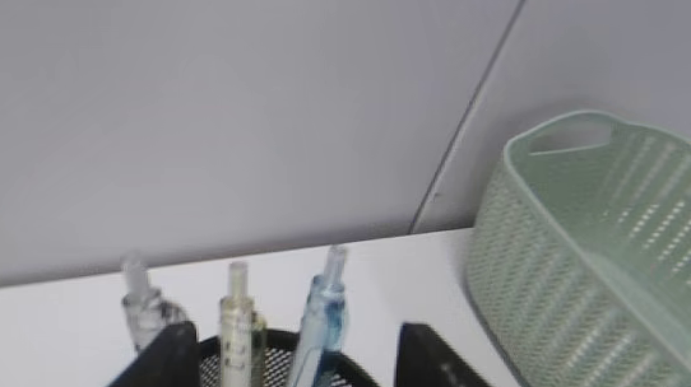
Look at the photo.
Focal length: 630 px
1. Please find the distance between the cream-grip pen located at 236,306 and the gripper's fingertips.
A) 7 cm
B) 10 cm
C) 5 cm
A
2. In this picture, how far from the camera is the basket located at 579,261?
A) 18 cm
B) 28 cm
B
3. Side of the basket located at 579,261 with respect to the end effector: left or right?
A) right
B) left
A
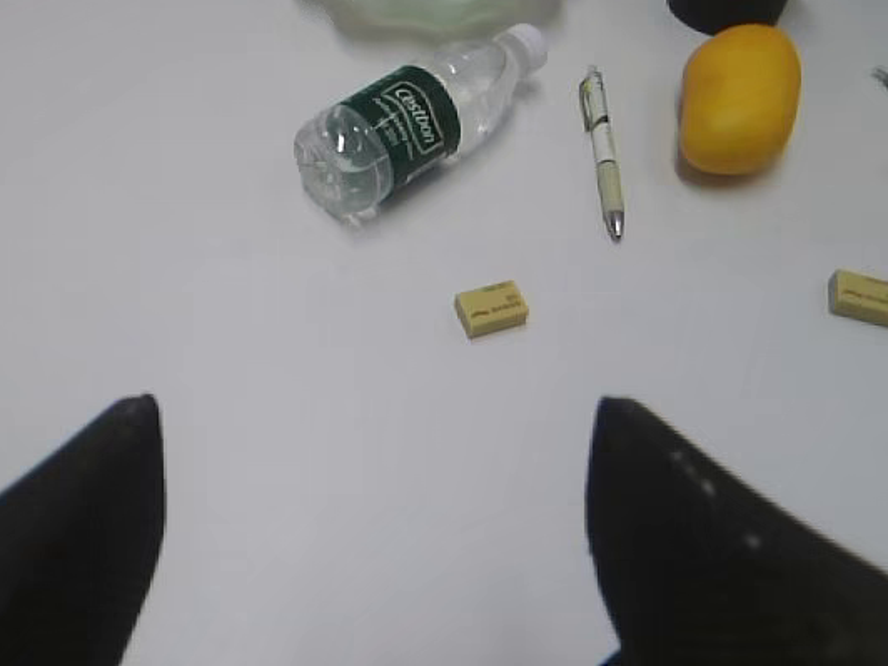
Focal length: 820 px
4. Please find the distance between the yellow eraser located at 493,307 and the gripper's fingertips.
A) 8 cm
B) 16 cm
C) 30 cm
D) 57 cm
C
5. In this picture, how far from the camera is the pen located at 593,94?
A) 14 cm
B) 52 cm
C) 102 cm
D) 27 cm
B
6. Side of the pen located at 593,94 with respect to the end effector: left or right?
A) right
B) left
A
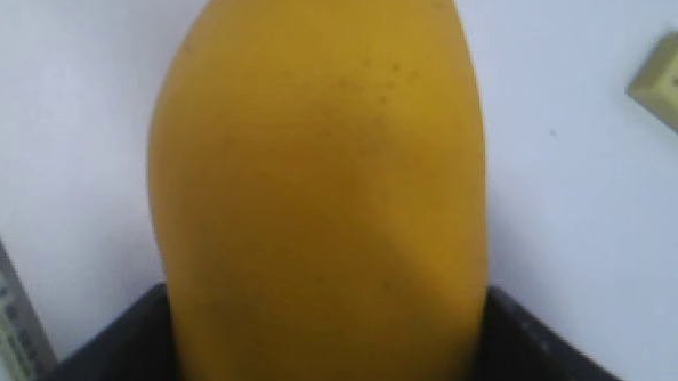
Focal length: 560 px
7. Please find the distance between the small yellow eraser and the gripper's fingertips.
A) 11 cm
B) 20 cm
A
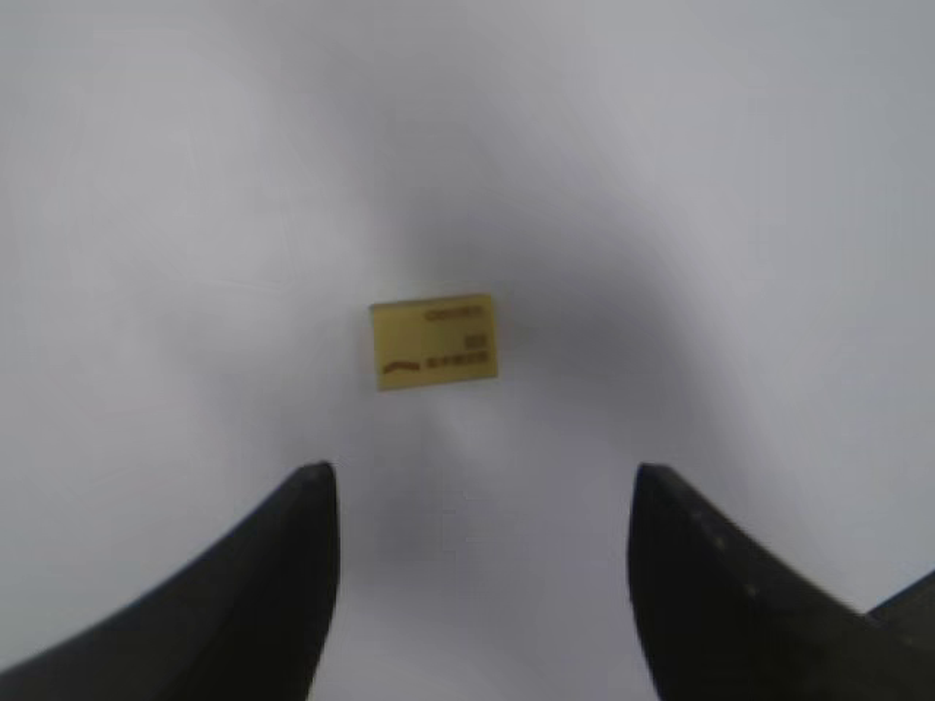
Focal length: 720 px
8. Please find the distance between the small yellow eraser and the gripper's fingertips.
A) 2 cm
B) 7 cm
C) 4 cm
B
